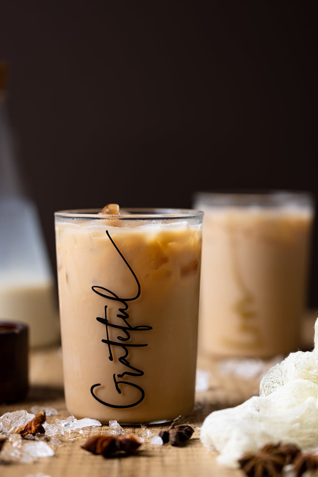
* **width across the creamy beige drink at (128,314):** 7 centimeters
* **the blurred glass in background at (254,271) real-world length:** 11 centimeters
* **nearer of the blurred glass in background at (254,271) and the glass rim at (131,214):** the glass rim
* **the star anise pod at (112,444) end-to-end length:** 3 centimeters
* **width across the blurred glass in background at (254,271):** 7 centimeters
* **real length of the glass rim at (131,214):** 8 centimeters
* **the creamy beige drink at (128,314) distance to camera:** 45 centimeters
